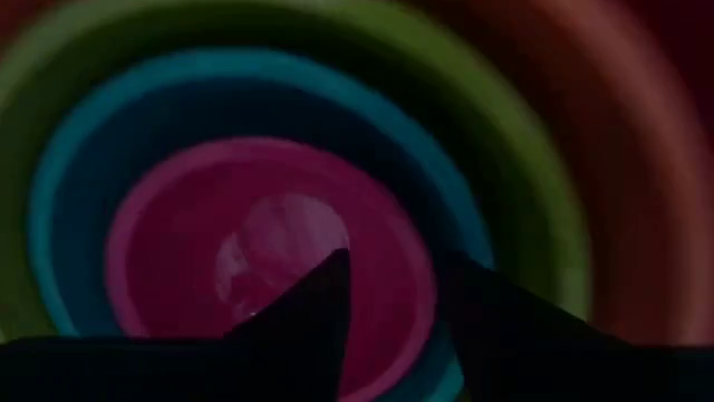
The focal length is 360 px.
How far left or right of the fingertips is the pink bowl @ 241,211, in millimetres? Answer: Close to 55 millimetres to the left.
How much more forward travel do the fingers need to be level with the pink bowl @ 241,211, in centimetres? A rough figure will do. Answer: Estimated 3 centimetres.
